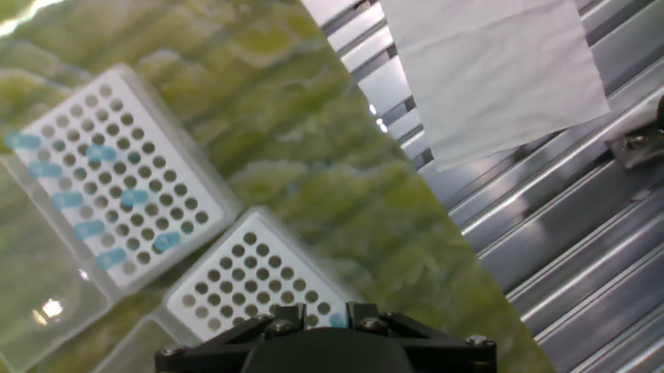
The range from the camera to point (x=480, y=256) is 35.5 centimeters.
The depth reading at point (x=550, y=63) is 35.5 centimeters.
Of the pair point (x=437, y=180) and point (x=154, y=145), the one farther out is point (x=437, y=180).
